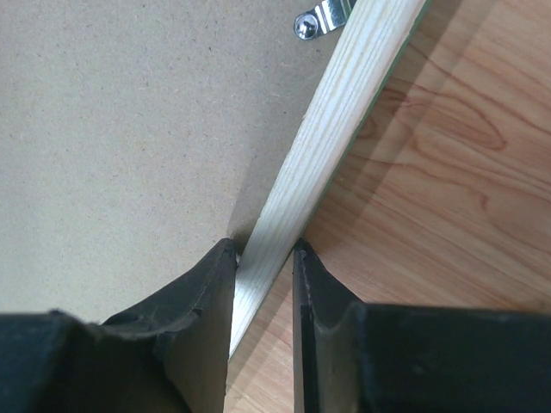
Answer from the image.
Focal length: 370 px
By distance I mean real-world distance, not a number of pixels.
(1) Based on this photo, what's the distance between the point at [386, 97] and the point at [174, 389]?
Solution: 0.098 metres
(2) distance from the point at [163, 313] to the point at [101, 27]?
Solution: 0.110 metres
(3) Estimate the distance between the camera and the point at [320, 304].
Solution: 0.082 metres
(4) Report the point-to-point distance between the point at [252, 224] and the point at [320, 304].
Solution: 0.069 metres
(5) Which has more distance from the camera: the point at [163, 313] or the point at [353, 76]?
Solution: the point at [353, 76]
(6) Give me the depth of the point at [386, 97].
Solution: 0.114 metres
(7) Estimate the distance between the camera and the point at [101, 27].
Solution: 0.131 metres
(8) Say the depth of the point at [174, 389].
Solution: 0.061 metres
